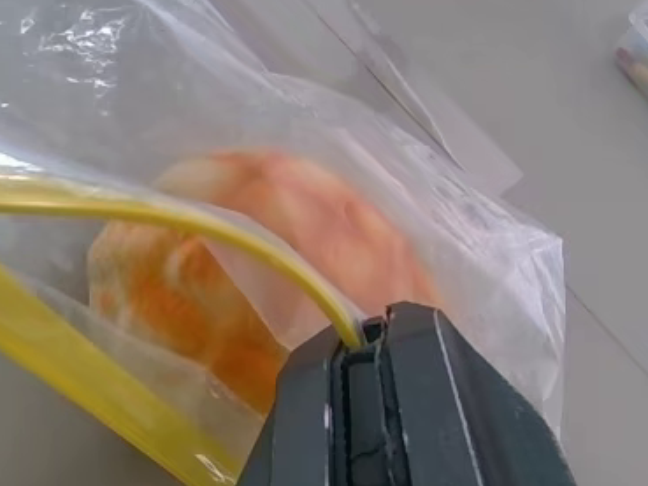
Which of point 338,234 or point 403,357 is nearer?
point 403,357

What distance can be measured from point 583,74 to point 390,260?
1.075ft

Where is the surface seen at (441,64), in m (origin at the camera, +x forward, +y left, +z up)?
(0.339, -0.056, 0.086)

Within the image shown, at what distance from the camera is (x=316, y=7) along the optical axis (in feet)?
0.970

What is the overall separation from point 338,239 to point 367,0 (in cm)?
21.9

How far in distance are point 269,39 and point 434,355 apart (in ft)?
0.705

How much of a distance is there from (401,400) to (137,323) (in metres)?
0.076

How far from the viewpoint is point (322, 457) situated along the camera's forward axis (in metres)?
0.065

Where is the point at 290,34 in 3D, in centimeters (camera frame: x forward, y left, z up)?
(27.7, 1.3, 8.2)

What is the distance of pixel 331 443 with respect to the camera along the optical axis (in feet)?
0.222

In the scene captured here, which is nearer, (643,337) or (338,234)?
(338,234)

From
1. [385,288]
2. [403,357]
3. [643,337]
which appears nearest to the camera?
[403,357]

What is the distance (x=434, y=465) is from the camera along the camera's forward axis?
6.0 cm

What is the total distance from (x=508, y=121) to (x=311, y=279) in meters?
0.281

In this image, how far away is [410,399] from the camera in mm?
67

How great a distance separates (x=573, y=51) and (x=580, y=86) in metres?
0.030

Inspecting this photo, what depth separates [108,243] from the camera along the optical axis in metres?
0.141

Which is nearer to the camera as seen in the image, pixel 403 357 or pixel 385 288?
pixel 403 357

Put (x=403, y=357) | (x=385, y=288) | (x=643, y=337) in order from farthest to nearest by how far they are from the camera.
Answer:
(x=643, y=337)
(x=385, y=288)
(x=403, y=357)

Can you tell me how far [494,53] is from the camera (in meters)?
0.374

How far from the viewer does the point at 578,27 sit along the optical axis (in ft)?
1.462

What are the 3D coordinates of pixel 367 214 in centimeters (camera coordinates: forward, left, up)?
(14.3, -0.9, 0.6)

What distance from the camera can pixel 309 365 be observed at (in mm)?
79
